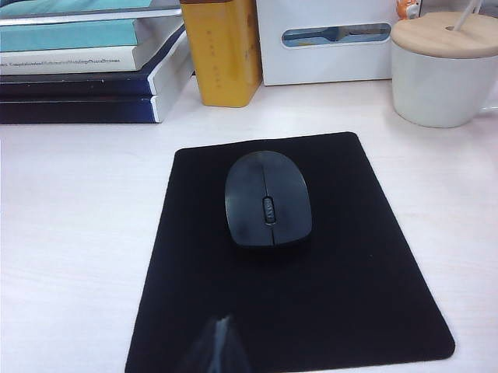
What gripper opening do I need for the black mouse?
6.1 cm
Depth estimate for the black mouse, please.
25.4 cm
